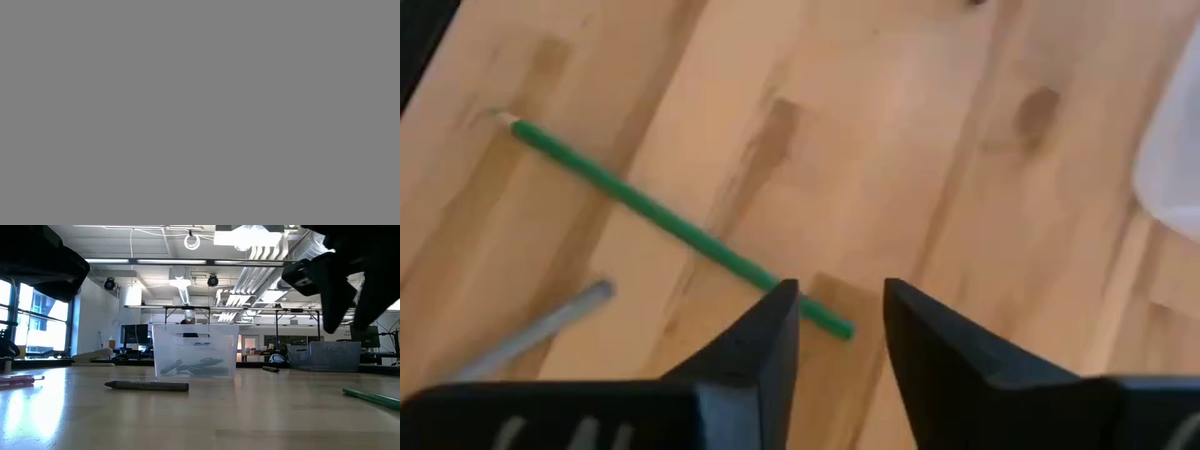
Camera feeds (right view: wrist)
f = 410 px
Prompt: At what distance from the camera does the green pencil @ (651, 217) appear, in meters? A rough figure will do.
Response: About 0.16m

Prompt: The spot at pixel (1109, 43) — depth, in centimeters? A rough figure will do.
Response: About 18cm

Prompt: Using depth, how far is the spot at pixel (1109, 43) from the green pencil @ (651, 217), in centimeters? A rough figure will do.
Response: About 22cm

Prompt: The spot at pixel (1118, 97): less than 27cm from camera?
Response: Yes

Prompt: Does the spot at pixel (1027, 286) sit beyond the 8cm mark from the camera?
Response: Yes

